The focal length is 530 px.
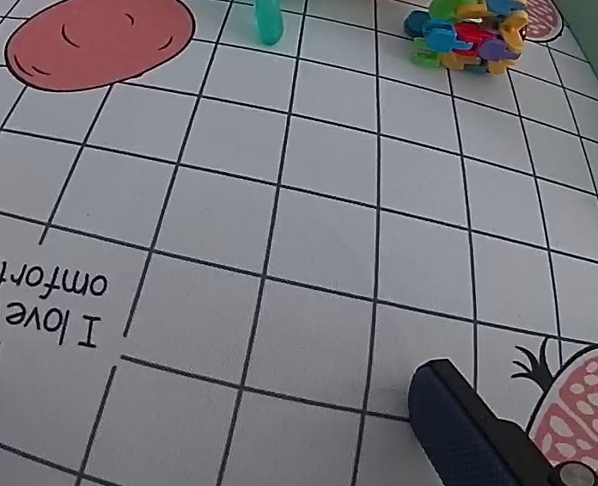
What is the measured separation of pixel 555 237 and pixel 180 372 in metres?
0.120

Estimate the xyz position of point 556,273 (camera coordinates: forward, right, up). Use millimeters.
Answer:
(149, 80, -10)

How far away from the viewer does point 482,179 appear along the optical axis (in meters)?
0.162

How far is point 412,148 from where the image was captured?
163 mm

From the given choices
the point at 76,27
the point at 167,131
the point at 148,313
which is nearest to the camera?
the point at 148,313

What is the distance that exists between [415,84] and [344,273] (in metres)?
0.083

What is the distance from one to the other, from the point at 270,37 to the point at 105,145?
72mm

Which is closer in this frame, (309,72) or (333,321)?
(333,321)

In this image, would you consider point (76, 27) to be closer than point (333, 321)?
No

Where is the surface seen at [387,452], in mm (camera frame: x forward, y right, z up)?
(114, 22, -47)

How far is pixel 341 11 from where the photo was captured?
0.650 ft

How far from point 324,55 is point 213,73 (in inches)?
1.64

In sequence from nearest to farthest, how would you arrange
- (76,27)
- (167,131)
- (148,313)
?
(148,313)
(167,131)
(76,27)

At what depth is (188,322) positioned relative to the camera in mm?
122

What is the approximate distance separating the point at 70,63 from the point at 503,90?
161 millimetres

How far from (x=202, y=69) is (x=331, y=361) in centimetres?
10.4

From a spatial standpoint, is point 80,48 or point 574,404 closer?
point 574,404

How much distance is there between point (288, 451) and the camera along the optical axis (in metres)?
0.110

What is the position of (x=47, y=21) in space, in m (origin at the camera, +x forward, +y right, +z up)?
(0.171, -0.092, 0.085)

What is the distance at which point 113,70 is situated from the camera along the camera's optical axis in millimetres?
160

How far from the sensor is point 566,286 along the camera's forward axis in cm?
14.7

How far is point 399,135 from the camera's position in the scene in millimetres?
165

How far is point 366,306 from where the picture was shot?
0.132 m
